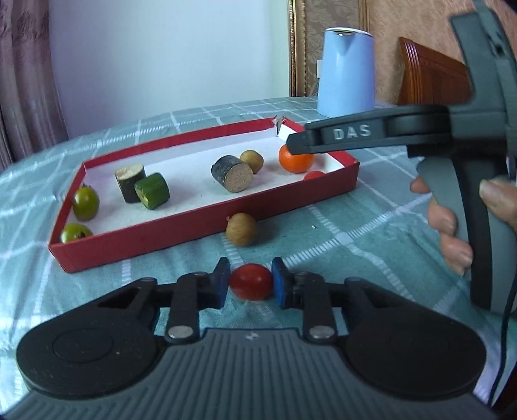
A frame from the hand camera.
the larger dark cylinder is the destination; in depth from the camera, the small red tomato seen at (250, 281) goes farther
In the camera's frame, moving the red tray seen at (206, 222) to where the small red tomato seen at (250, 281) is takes 3.6 cm to the right, 2.9 cm down and 6.1 cm back.
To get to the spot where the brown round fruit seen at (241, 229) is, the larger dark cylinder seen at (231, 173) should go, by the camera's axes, 1.3 cm to the right, 5.1 cm down and 5.8 cm back.
